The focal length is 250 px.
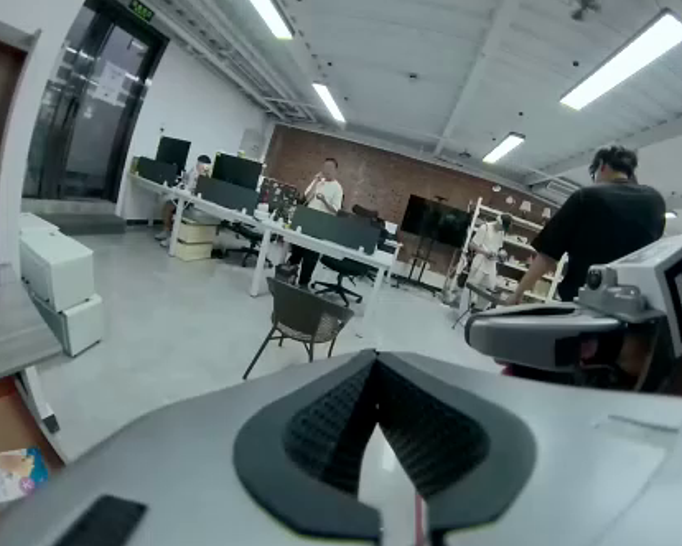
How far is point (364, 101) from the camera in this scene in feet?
11.049

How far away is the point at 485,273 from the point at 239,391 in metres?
3.616

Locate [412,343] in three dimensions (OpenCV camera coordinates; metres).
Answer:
(0.716, 0.739, 2.484)

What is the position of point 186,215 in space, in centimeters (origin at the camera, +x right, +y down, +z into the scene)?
(-179.8, -61.2, 263.8)

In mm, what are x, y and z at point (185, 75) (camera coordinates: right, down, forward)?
(-2382, -2751, 2670)

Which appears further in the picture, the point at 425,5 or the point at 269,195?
the point at 269,195

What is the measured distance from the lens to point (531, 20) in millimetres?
983

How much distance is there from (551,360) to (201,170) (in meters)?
3.461

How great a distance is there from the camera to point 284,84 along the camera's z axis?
3.298 metres

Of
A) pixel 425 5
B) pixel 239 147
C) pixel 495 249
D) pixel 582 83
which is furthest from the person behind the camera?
pixel 239 147

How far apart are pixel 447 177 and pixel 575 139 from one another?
223.7cm

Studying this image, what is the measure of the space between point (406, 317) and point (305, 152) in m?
3.538

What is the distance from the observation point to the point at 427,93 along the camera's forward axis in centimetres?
258.7

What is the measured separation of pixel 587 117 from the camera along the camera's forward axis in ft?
5.639

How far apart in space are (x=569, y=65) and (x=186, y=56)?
472.2cm

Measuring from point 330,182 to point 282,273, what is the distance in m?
1.112

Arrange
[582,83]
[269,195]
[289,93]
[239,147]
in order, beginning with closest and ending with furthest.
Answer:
1. [582,83]
2. [269,195]
3. [289,93]
4. [239,147]

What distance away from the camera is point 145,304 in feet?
5.687

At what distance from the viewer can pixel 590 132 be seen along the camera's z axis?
1931 mm

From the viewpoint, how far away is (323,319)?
131.6 centimetres

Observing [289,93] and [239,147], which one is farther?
[239,147]

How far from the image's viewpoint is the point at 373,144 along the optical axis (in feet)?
13.728
